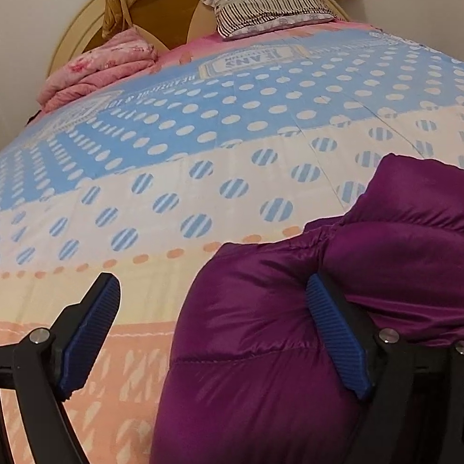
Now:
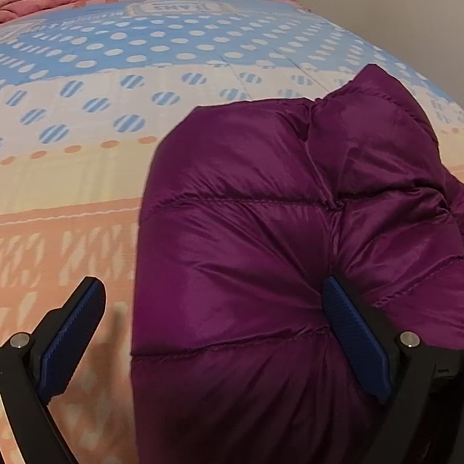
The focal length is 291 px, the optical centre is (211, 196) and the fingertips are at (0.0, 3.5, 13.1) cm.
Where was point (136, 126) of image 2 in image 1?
[202, 229]
